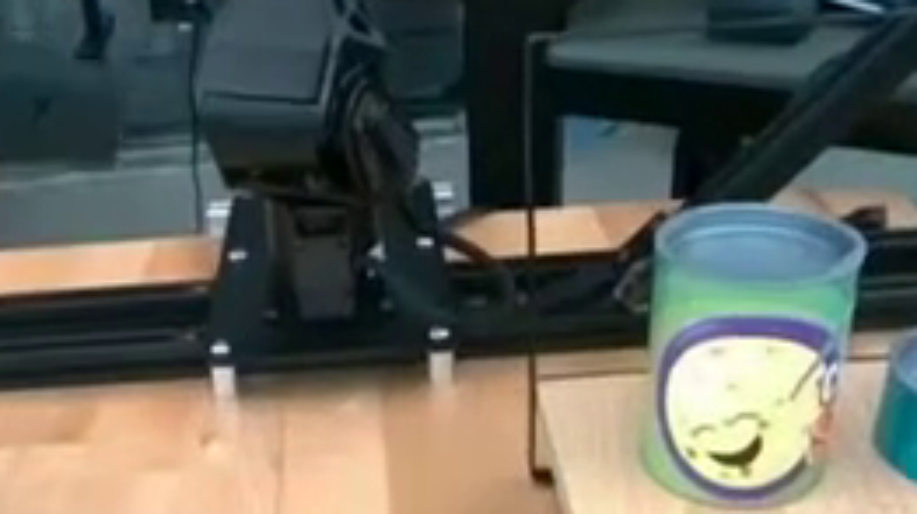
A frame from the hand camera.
Query: Along its longest axis, how long is the teal can located at (754, 298)? (in centimetres) Round it.
Result: 10cm.
Query: Does a 3cm opening suffice to grasp the teal can located at (754, 298) across its width? True or false?
Result: False.
